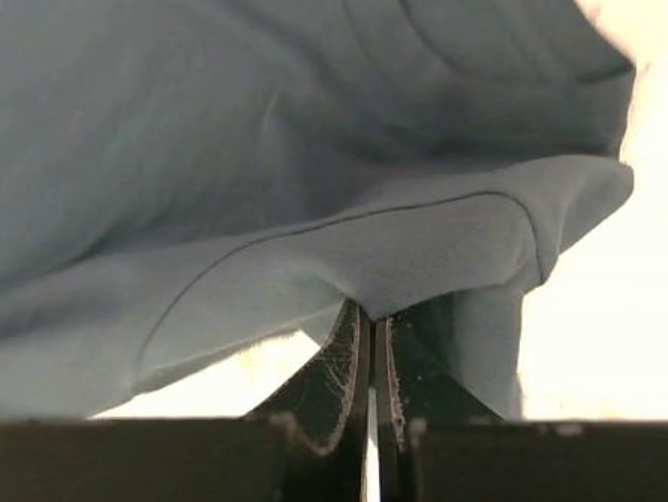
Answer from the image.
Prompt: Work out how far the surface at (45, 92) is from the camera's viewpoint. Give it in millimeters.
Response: 331 mm

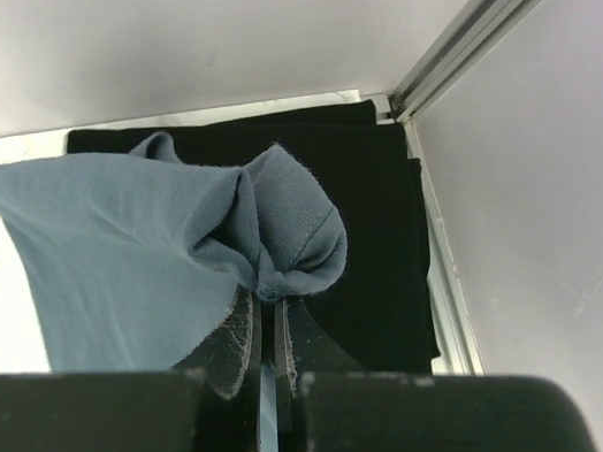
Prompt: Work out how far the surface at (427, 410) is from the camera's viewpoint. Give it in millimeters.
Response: 33 mm

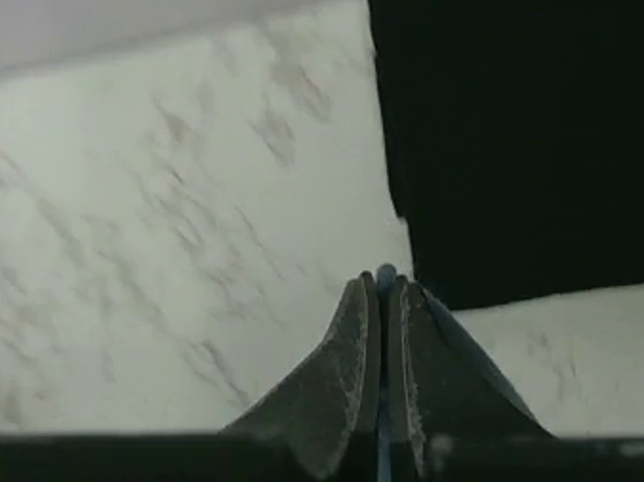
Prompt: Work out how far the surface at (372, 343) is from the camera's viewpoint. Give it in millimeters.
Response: 109 mm

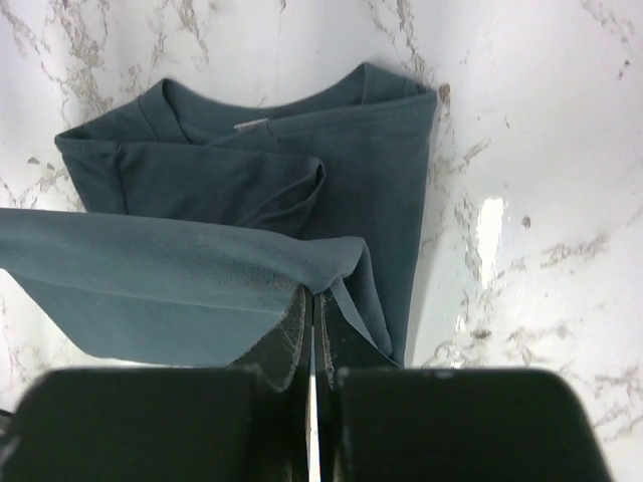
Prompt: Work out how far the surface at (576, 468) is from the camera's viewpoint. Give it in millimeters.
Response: 29 mm

